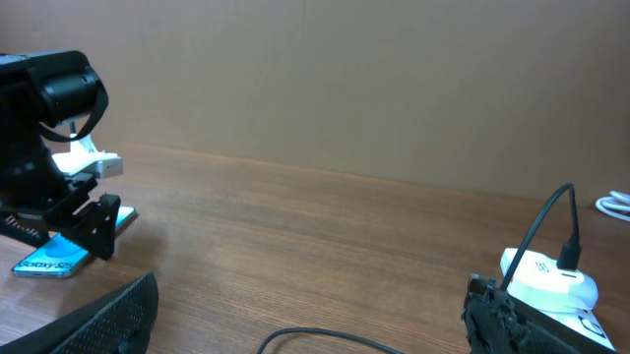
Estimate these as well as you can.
Question: Tell me whether the jaws would still fall short of the white adapter seen at x=556, y=290 once pushed 7cm along their axis.
Answer: Yes

Question: Must the end effector translate rightward to align with the white adapter seen at x=556, y=290?
Answer: Yes

Question: Distance, please: fingertips to the phone seen at x=57, y=259. Report lengths in centimeters.
Answer: 40.6cm

